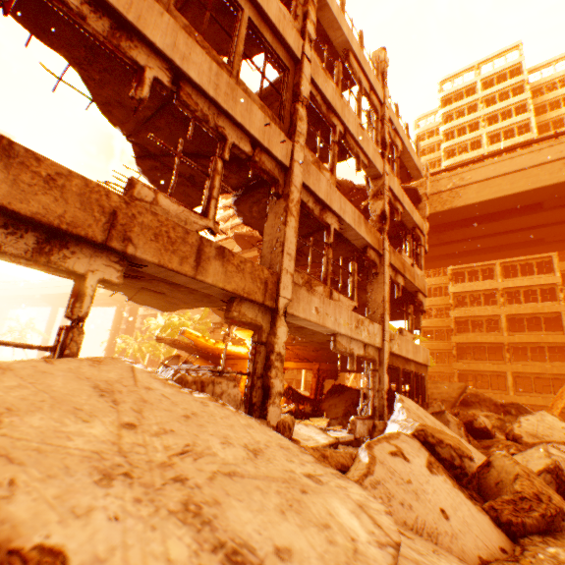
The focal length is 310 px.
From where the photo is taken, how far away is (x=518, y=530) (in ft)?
13.2

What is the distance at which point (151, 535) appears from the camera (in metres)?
1.14

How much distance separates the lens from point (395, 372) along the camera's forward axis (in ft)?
35.1

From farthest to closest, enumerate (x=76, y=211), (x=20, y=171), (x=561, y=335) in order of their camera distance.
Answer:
(x=561, y=335) → (x=76, y=211) → (x=20, y=171)

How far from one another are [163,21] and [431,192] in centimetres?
2424

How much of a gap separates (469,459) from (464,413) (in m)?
6.33

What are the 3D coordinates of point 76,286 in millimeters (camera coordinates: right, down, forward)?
(-2248, 48, 3406)

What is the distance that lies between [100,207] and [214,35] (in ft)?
20.3

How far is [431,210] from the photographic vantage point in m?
24.5

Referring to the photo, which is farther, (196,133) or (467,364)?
(467,364)

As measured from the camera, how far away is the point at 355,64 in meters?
10.6

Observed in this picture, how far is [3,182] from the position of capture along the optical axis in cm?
291

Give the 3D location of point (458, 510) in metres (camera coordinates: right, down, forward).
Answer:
(2.30, 2.98, 4.04)

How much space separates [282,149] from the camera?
6540mm

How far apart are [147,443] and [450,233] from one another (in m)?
29.9

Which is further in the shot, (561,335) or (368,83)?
(561,335)

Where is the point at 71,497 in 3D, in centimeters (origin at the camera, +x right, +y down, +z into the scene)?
(-81, 83, 118)

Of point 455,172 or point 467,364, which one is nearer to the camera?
point 455,172

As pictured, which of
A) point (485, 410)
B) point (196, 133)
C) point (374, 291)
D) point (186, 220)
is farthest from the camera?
point (485, 410)

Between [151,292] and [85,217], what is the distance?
11.5 ft

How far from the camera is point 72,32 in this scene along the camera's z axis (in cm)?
465

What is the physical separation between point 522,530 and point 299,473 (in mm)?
4057

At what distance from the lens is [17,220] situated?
3.06 meters
